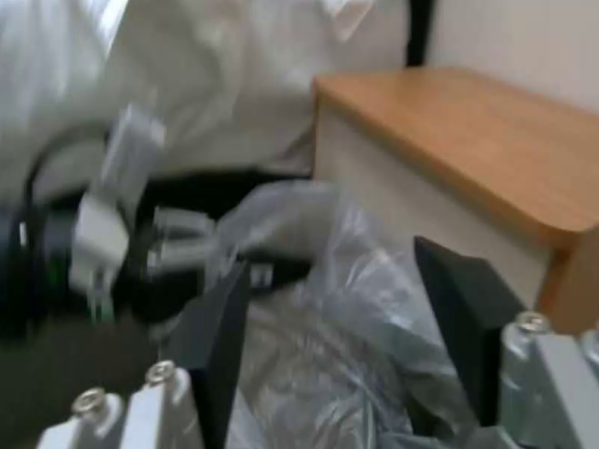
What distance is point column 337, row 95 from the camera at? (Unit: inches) 19.2
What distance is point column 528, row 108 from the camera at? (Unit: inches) 19.3
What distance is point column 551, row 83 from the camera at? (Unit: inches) 21.2
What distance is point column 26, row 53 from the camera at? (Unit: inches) 15.4
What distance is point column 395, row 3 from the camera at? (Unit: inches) 27.2
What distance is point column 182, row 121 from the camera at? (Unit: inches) 19.5
